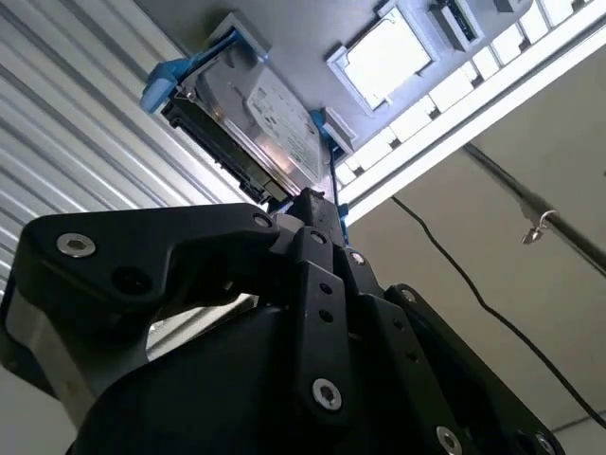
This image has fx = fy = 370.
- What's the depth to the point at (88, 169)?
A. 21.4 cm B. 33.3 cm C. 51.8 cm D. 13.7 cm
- B. 33.3 cm
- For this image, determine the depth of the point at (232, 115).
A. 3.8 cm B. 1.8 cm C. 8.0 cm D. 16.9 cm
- D. 16.9 cm
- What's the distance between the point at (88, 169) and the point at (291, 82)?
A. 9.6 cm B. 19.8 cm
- B. 19.8 cm
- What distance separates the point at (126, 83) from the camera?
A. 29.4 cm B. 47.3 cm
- A. 29.4 cm
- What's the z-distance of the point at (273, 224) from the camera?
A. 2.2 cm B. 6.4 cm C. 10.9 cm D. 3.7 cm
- C. 10.9 cm
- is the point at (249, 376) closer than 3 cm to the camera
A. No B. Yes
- A. No
